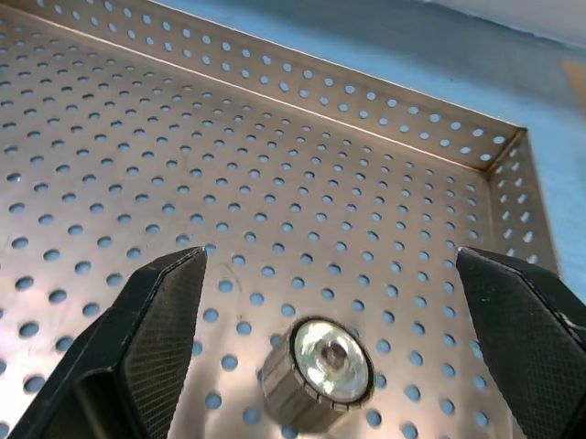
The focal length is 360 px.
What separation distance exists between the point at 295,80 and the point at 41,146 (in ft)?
0.538

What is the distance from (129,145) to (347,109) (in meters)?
0.149

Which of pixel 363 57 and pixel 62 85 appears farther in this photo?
pixel 363 57

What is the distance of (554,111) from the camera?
0.335 m

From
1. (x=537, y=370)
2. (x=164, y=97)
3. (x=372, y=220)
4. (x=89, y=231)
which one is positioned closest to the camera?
(x=537, y=370)

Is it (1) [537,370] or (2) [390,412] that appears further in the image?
(2) [390,412]

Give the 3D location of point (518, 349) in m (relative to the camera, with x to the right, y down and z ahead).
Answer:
(0.047, 0.026, 0.072)

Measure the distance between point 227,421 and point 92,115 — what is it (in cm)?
19.3

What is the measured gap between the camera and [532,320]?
68mm

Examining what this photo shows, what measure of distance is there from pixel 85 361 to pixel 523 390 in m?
0.081

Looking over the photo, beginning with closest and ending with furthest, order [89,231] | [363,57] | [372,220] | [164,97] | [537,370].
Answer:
[537,370]
[89,231]
[372,220]
[164,97]
[363,57]

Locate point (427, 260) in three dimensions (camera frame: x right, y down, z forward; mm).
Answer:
(76, 22, 197)

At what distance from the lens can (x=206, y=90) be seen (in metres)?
0.257

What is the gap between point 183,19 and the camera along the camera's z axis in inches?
9.71

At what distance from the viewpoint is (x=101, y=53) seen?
0.851ft

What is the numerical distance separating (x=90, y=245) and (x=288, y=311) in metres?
0.096

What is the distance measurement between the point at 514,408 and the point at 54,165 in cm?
21.6

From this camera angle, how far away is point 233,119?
0.794 feet

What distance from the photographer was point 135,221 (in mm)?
176

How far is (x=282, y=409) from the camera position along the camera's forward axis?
0.128 meters

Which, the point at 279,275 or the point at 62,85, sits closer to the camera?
the point at 279,275

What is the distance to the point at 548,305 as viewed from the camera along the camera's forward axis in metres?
0.065

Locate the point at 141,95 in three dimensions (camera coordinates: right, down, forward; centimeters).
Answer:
(-9.8, -8.3, 23.9)
